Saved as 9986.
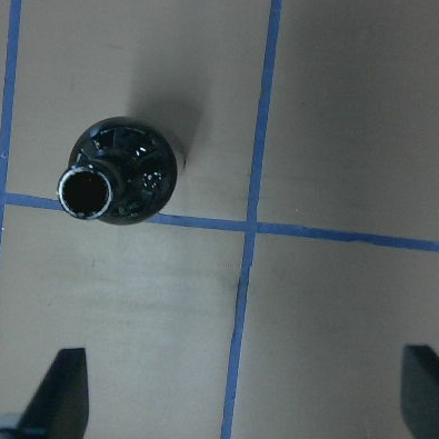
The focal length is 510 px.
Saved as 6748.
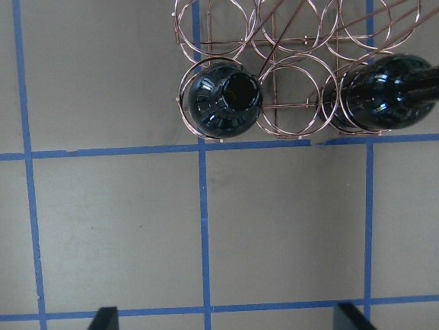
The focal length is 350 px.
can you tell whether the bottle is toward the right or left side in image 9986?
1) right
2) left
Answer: 2) left
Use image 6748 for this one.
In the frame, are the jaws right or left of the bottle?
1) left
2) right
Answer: 1) left
